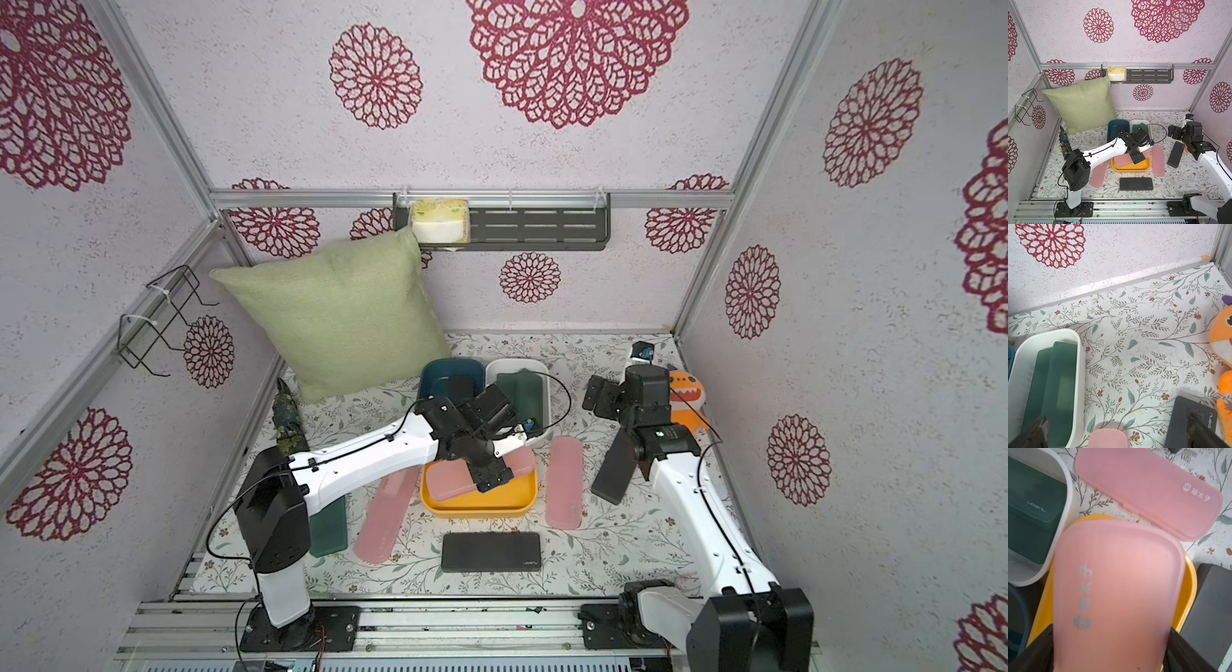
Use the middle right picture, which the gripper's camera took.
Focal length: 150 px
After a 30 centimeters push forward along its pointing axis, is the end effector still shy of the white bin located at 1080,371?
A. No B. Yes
A. No
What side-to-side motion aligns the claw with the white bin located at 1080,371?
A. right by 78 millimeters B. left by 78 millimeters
B. left by 78 millimeters
